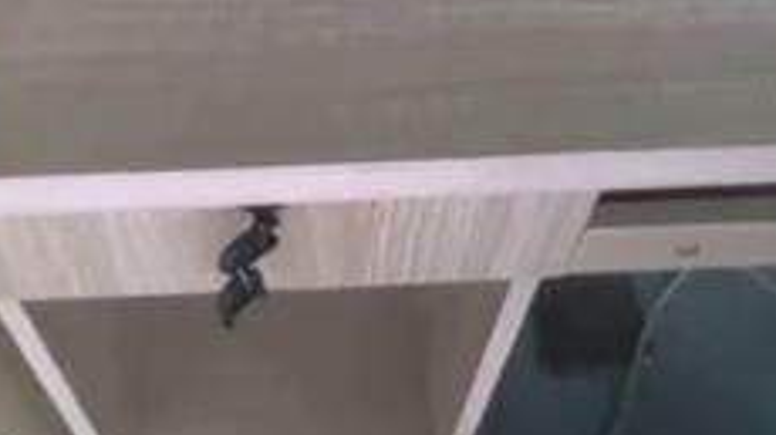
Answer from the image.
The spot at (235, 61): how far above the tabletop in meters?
0.00
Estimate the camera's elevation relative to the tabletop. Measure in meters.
0.35
